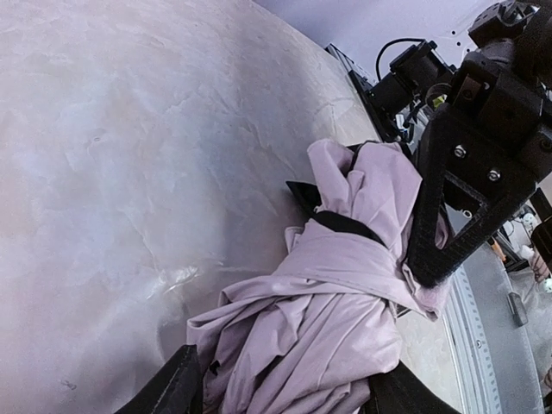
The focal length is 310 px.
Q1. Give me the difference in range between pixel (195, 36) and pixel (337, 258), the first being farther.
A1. It's 14.3 cm farther away.

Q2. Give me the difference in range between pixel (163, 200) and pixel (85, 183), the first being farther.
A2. It's 2.3 cm farther away.

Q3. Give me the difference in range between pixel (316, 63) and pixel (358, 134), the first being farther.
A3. It's 6.6 cm farther away.

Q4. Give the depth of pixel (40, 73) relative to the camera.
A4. 12.0 cm, roughly.

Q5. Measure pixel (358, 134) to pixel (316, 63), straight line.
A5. It's about 15.1 cm.

